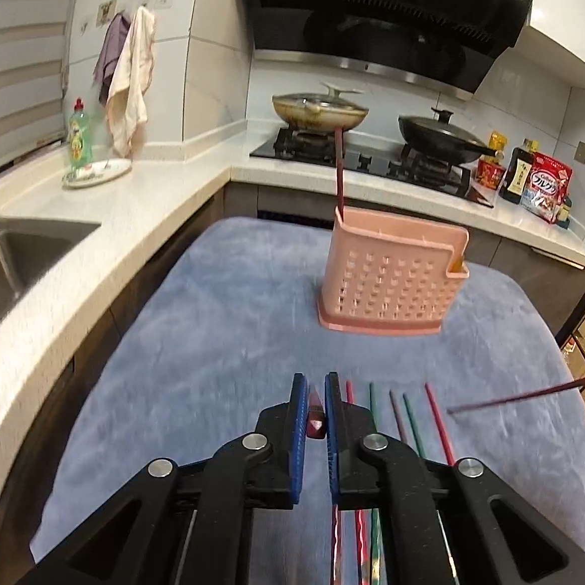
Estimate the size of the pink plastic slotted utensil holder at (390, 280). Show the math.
True span ~ 16.1 cm
Opposite edges: (384, 335), (407, 217)
Span in the image = sqrt((407 - 384)**2 + (335 - 217)**2) = 120 px
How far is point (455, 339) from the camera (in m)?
0.431
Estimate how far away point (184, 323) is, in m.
0.370
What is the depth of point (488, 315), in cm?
49.2
